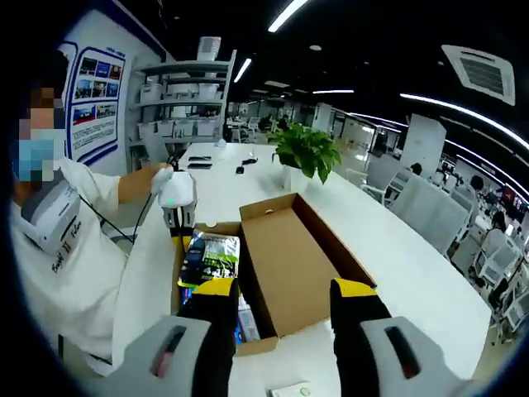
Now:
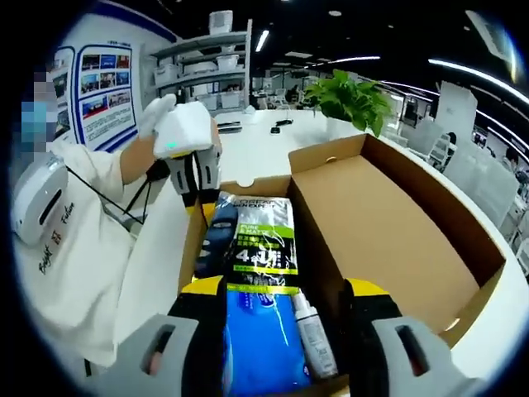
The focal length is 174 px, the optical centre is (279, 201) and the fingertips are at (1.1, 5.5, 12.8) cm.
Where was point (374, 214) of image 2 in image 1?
[286, 252]
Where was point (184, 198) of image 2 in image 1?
[171, 230]
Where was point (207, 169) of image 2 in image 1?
[188, 214]
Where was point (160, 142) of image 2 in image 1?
[163, 198]
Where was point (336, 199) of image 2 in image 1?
[265, 241]
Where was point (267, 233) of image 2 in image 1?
[222, 259]
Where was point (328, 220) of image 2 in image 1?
[260, 254]
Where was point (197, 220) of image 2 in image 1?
[179, 247]
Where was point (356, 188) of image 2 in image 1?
[280, 234]
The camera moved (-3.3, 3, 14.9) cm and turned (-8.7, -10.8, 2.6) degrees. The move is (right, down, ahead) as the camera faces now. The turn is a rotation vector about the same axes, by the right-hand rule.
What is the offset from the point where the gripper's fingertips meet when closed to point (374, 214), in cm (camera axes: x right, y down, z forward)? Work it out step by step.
In image 1: (286, 252)
Lens distortion: too large to triangulate
Depth by eye ≈ 18.6 cm
Right of the camera ≈ 11.3 cm
Down from the camera ≈ 1.5 cm
Offset = (right, down, depth) - fingertips = (11.3, 1.5, 18.6) - (1.1, 5.5, 12.8) = (10.2, -4.0, 5.8) cm
Between the fingers? no
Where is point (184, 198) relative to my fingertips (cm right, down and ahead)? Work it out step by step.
In image 1: (171, 230)
Lens distortion: too large to triangulate
Depth by eye ≈ 23.7 cm
Right of the camera ≈ -14.4 cm
Down from the camera ≈ -0.6 cm
Offset = (right, down, depth) - fingertips = (-14.4, -0.6, 23.7) - (1.1, 5.5, 12.8) = (-15.5, -6.1, 10.9) cm
Between the fingers? no
